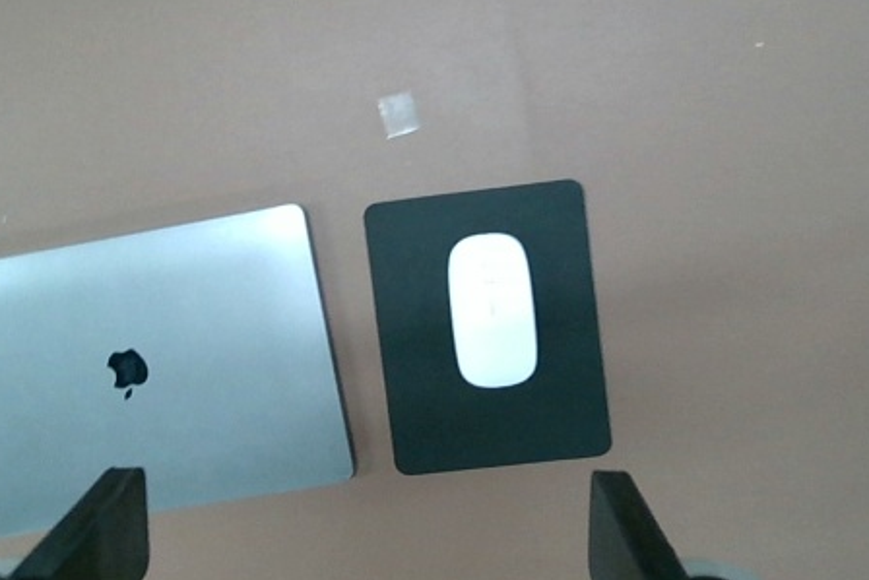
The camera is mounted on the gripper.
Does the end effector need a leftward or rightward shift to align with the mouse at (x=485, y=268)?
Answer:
From what I can see, right.
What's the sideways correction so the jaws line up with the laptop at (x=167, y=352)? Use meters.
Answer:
From here, 0.177 m to the left.
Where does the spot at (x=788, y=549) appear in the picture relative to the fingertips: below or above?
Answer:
The spot at (x=788, y=549) appears below the fingertips in the picture.
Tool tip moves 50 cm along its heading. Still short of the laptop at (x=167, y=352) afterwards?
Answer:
No.
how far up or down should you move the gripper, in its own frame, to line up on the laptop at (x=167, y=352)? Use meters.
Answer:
It's 0.083 m down.
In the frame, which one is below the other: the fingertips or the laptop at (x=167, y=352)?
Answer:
In the frame, the fingertips are below the laptop at (x=167, y=352).
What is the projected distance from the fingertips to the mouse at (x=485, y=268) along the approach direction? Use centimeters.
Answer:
Close to 39.0 cm.
